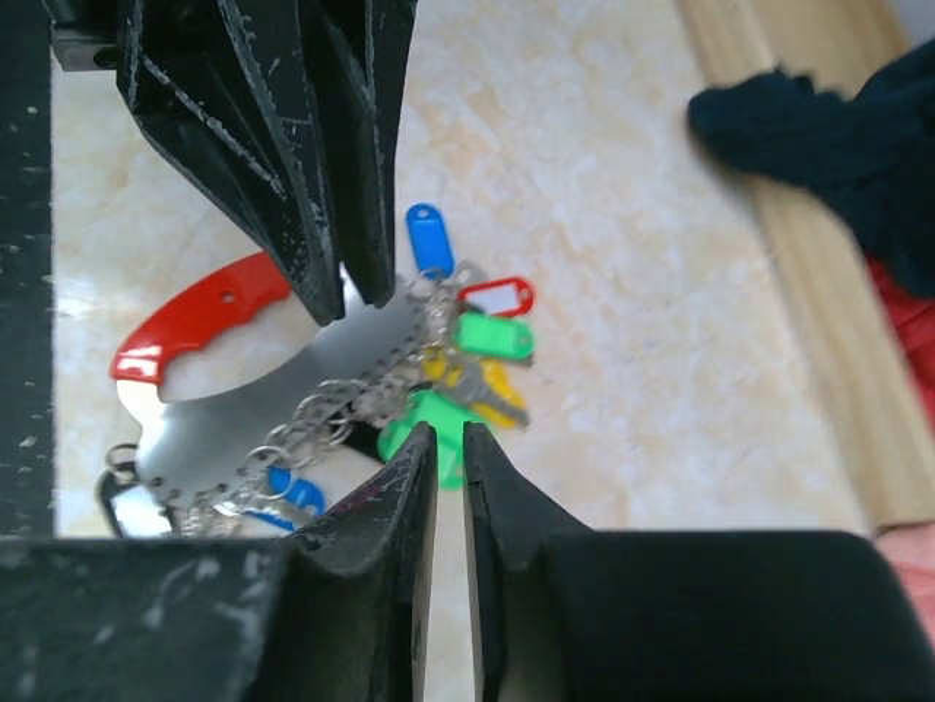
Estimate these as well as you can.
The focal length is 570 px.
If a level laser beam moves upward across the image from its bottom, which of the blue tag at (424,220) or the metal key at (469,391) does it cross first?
the metal key
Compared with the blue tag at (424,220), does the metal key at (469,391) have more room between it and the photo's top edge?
yes
